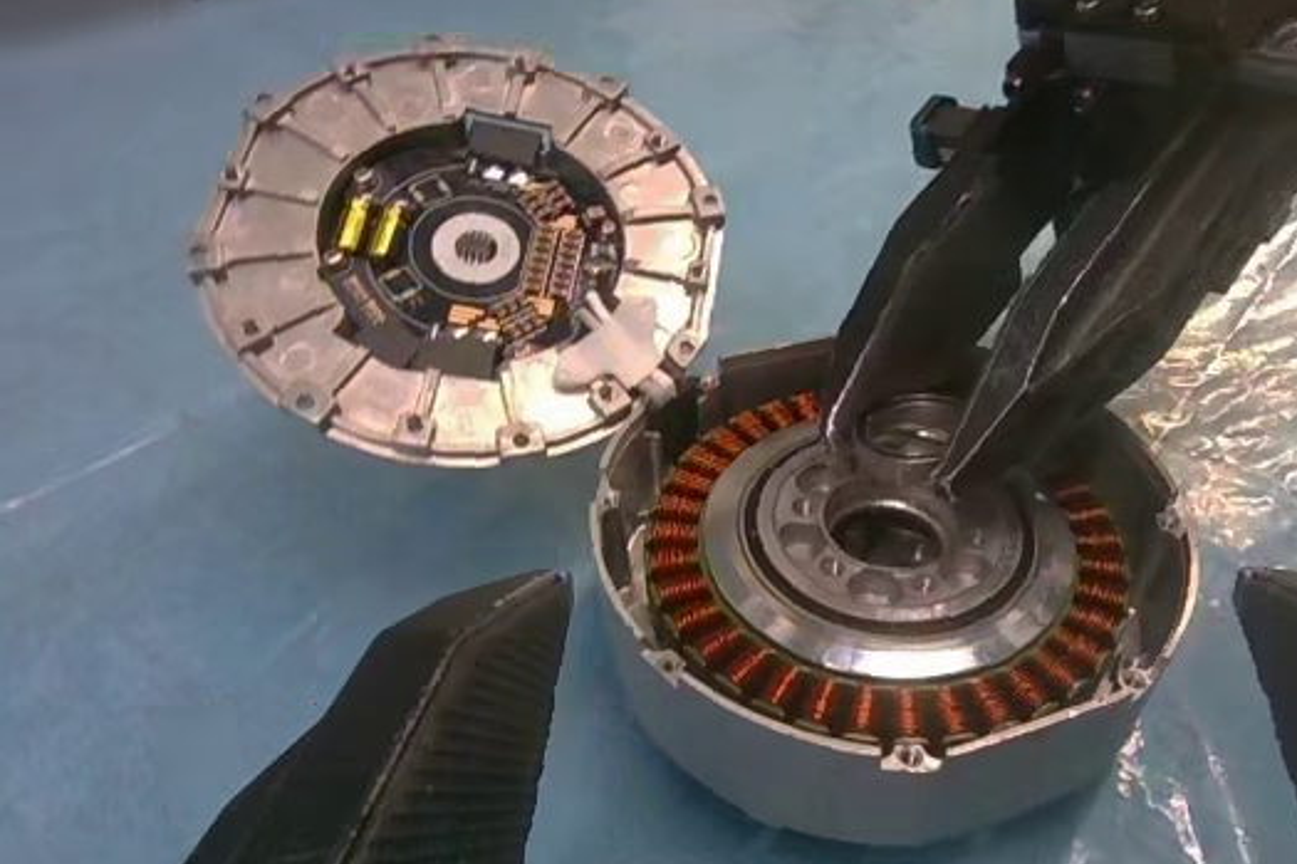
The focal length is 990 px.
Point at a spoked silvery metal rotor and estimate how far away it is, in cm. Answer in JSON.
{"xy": [459, 241], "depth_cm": 17.6}
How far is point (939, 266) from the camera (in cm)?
16.4
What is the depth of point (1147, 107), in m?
0.15
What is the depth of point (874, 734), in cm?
13.0
